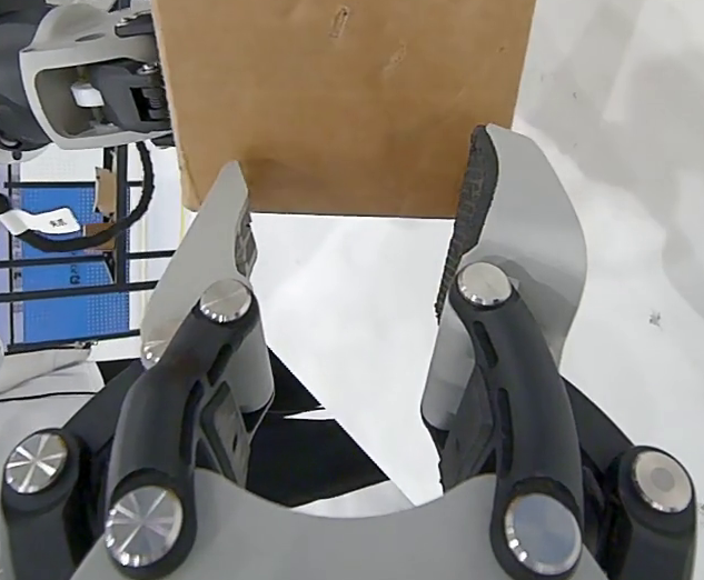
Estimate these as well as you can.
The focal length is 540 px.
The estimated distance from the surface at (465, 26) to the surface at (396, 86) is 1.9 centimetres.
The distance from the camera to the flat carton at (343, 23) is 10.1 centimetres.
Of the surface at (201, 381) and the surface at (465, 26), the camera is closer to the surface at (201, 381).
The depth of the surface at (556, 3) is 17.8 centimetres.
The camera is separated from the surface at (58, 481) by 7.5 centimetres.
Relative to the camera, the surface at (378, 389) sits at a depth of 32.6 centimetres.
